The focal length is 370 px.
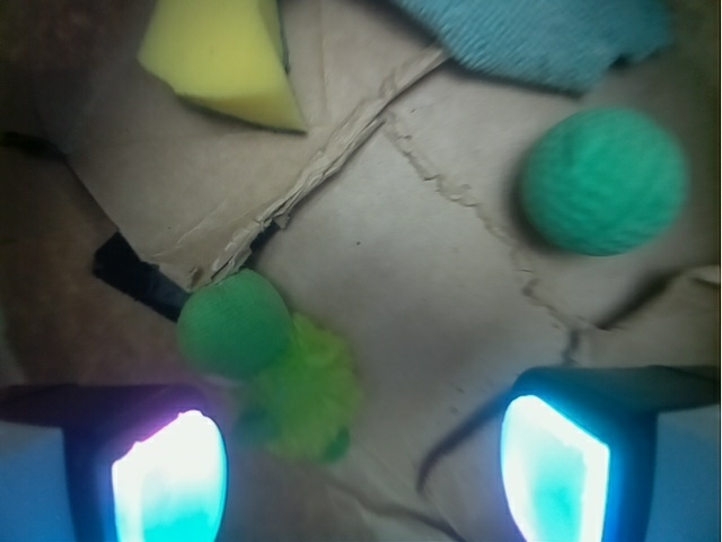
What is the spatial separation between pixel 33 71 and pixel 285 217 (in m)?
0.108

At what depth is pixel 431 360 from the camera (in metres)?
0.131

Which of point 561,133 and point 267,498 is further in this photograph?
point 267,498

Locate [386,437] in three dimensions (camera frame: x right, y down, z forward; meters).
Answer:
(0.016, 0.059, 0.134)

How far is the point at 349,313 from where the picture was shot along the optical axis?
13.1 centimetres

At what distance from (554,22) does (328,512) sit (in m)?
0.174

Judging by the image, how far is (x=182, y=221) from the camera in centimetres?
13.0

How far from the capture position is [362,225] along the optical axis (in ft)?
0.424

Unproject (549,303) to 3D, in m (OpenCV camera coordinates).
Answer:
(0.071, 0.009, 0.126)

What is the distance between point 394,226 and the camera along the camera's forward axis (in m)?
0.129

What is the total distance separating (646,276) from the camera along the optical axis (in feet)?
0.381

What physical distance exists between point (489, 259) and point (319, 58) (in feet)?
0.292

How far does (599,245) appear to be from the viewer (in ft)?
0.312

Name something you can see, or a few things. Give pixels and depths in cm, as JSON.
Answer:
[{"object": "fuzzy lime-and-green plush animal", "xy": [272, 366], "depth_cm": 10.9}]

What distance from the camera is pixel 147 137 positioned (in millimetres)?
130

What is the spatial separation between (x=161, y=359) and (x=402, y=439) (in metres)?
0.091
